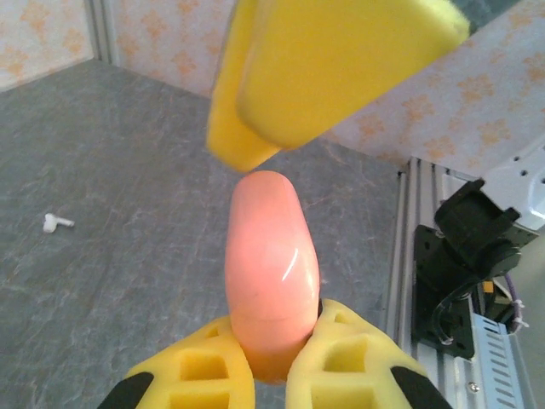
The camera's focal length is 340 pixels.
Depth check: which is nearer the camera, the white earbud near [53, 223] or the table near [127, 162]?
the white earbud
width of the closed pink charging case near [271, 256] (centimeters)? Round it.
2 cm
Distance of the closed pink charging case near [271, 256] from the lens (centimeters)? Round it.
7 cm
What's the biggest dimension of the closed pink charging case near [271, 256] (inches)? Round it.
2 in
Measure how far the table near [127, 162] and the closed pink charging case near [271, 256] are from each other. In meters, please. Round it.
0.50 m
